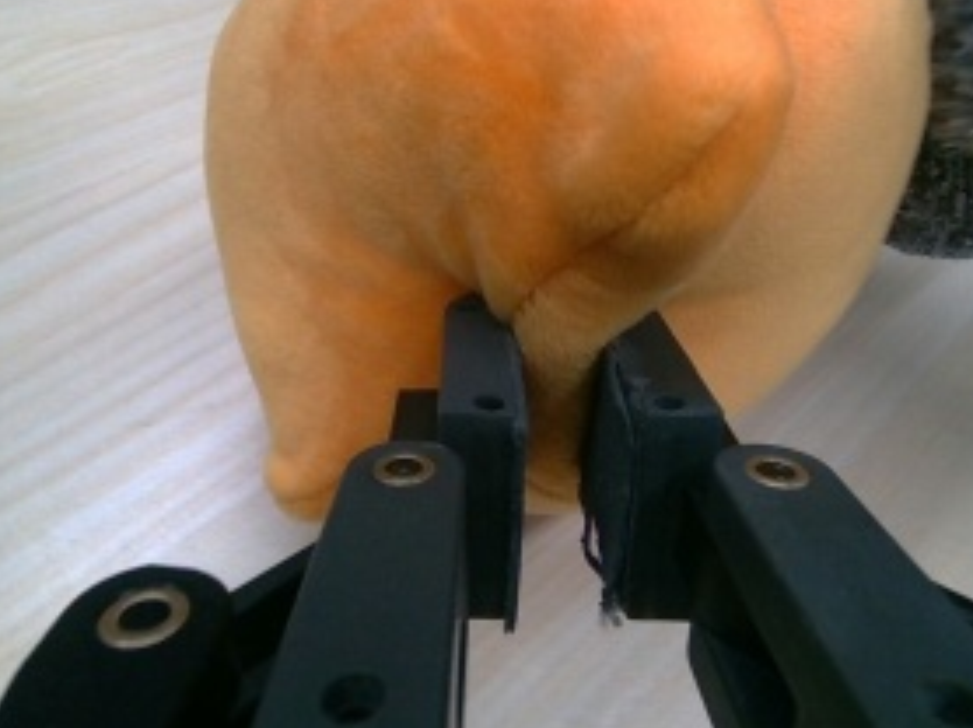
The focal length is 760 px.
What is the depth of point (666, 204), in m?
0.085
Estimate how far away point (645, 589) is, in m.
0.081
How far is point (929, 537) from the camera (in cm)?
17.3
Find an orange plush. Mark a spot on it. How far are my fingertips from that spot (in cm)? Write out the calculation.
Where the fingertips would meet: pixel (544, 365), depth ≈ 11.4 cm
Orange plush: pixel (568, 96), depth ≈ 9.3 cm
Ahead = object depth - fingertip depth = 9.3 - 11.4 = -2.1 cm
Right of the fingertips ≈ 0.1 cm
Down from the fingertips ≈ -3.4 cm
Straight-line distance = sqrt(ahead^2 + right^2 + down^2) = sqrt((-2.1)^2 + 0.1^2 + (-3.4)^2) = 4.0 cm
